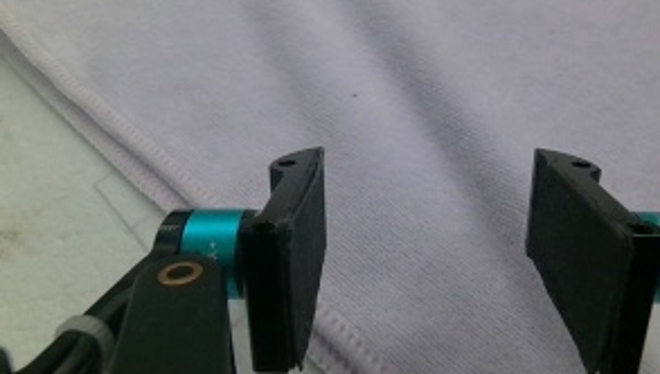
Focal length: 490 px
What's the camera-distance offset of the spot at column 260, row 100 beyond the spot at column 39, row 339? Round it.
4 centimetres
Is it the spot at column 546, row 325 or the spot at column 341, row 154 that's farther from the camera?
the spot at column 341, row 154
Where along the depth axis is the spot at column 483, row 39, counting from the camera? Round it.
20 centimetres
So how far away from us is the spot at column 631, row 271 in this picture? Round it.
7 centimetres
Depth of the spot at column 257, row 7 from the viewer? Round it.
22 centimetres
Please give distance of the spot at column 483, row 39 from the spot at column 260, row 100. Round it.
9 centimetres
